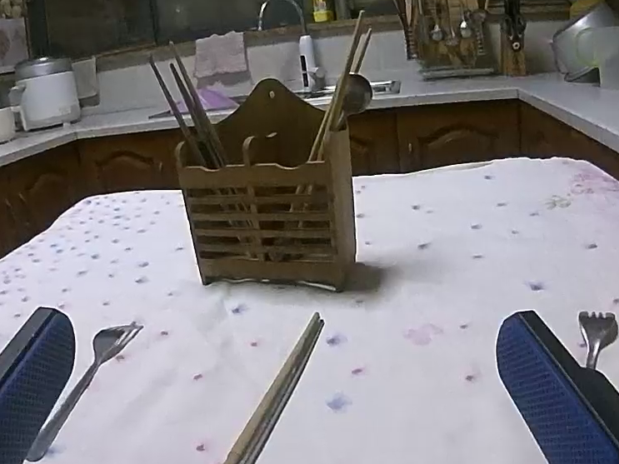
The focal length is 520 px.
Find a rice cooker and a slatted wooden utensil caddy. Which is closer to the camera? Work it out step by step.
Rice cooker: at (47, 87), depth ≈ 185.7 cm
Slatted wooden utensil caddy: at (273, 215), depth ≈ 45.0 cm
Depths: 45.0 < 185.7
Closer to the camera: slatted wooden utensil caddy
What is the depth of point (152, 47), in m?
2.23
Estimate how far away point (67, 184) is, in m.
1.63
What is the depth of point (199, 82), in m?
2.11
